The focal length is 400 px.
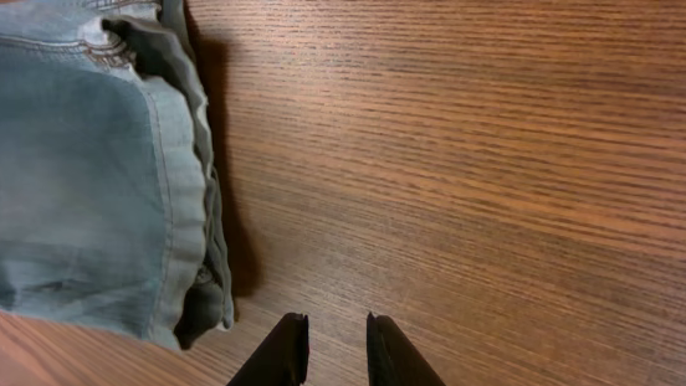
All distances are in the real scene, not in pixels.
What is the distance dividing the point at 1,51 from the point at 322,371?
305 millimetres

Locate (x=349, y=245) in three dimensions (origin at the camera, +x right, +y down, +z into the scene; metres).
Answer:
(0.003, 0.024, 0.188)

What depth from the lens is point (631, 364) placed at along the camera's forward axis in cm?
14.5

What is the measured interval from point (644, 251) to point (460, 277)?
2.48 inches

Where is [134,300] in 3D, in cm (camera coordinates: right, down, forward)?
(-13.0, 6.7, 25.0)

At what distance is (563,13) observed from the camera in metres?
0.129

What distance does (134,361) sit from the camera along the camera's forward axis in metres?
0.303

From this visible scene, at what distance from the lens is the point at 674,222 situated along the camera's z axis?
5.10 inches

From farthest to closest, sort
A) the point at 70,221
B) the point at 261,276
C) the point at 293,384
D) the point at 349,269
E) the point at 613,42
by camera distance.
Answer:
the point at 70,221 → the point at 261,276 → the point at 349,269 → the point at 613,42 → the point at 293,384

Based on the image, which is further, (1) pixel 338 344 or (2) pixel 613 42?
(1) pixel 338 344

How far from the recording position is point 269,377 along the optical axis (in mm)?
62

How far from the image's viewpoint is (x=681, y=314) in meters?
0.135

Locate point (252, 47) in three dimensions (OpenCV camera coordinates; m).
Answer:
(-0.042, -0.068, 0.187)

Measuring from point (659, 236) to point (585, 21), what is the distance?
7.4cm

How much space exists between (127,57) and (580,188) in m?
0.206

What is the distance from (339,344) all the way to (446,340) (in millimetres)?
56

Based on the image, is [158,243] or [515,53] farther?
[158,243]

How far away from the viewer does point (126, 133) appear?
0.233 meters

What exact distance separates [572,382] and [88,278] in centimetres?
28.6

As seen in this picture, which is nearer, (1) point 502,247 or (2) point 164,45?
(1) point 502,247

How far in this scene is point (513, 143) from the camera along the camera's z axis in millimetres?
146

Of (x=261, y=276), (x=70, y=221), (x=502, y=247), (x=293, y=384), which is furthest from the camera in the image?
(x=70, y=221)

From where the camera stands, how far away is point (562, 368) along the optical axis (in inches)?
6.18
